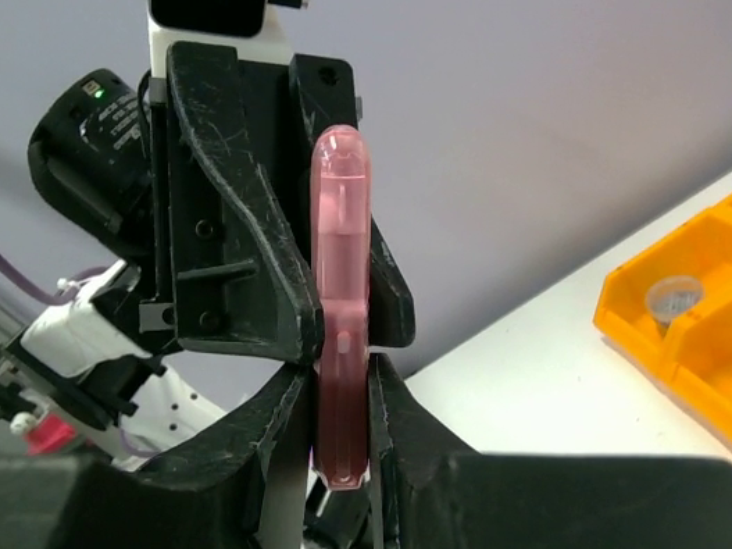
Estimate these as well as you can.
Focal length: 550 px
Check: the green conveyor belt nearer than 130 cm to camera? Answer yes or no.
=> Not in view
Where in the image do you see an orange-yellow tray, and how far from the camera (in centimeters)?
=> <684, 263>, 64 cm
